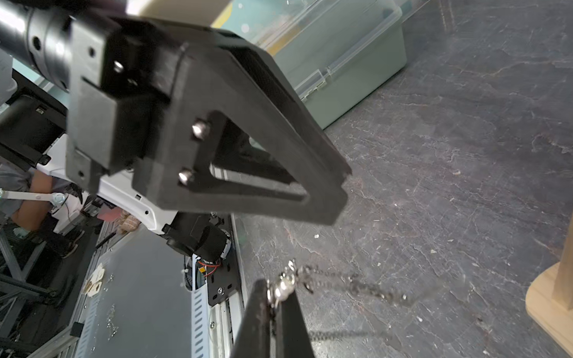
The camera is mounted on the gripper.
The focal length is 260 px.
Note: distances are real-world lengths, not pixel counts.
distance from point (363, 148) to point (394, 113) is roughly 88 millimetres
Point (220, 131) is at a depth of 106 millimetres.
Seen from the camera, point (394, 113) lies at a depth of 503 millimetres.
